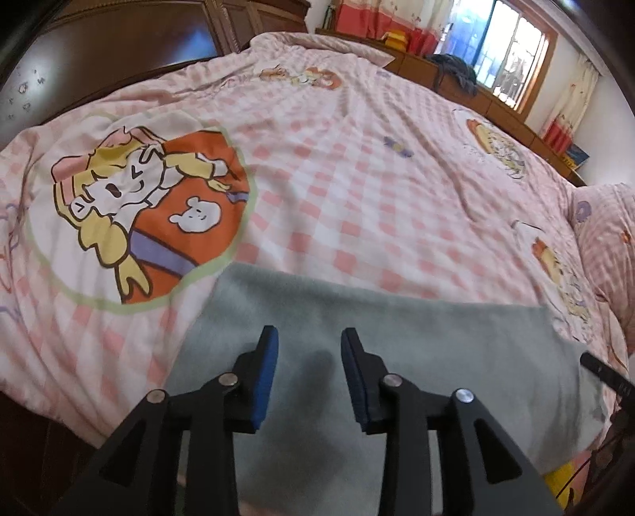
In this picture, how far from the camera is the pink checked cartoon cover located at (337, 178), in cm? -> Around 24.7 centimeters.
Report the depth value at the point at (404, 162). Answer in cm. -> Close to 32.8 centimeters.
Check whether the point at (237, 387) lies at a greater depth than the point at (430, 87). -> No
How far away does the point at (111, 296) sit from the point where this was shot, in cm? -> Around 12.2 centimeters.
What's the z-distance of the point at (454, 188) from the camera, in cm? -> It's roughly 33.3 centimeters from the lens.
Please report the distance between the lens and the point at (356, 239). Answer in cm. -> Looks like 19.2 centimeters.
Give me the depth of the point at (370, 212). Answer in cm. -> Maybe 22.6 centimeters.
